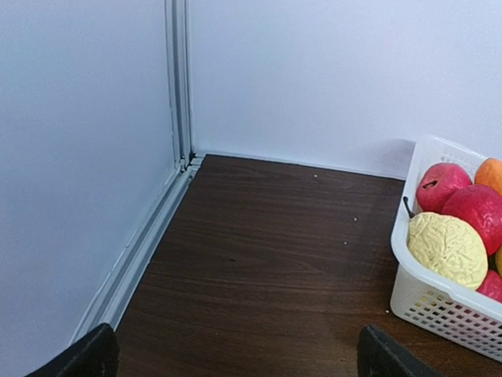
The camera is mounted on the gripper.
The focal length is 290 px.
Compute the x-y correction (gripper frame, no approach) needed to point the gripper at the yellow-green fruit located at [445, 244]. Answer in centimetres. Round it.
right: 17 centimetres, down: 3 centimetres
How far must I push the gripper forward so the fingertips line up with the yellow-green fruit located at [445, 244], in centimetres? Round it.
10 centimetres
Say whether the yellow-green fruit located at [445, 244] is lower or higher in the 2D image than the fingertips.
higher
